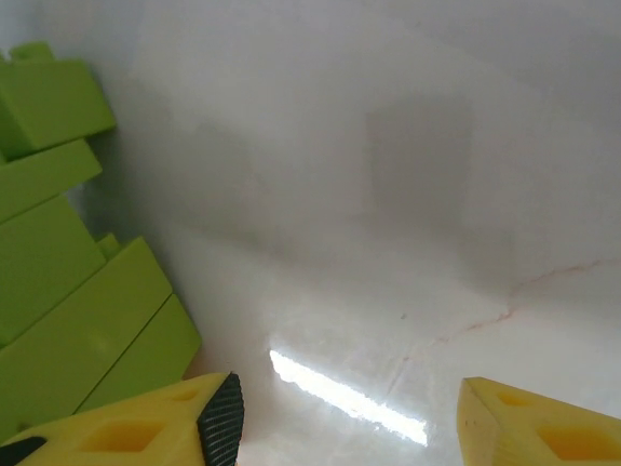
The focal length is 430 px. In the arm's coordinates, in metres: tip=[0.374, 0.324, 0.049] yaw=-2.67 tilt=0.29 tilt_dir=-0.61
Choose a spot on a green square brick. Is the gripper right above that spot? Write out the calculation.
Green square brick: at (50, 369)
Where the gripper would land: (362, 335)
Error right in the picture ≈ -0.056 m
Error up in the picture ≈ 0.011 m, after correcting for the viewing angle (in raw pixels, the point is below the landing spot)
Picture right, in the arm's axes = (cos(yaw), sin(yaw)) = (cos(-2.67), sin(-2.67)) = (-0.891, -0.454)
Picture up, in the arm's axes = (-sin(yaw), cos(yaw)) = (0.454, -0.891)
Move = error right × picture right + error up × picture up = -0.056 × (-0.891, -0.454) + 0.011 × (0.454, -0.891) = (0.055, 0.016) m
New position = tip + move = (0.374, 0.324) + (0.055, 0.016) = (0.429, 0.340) m
Distance to move = √(0.055² + 0.016²) = 0.057 m
Lined up (within 0.02 m)? 0.057 ≥ 0.02, so no
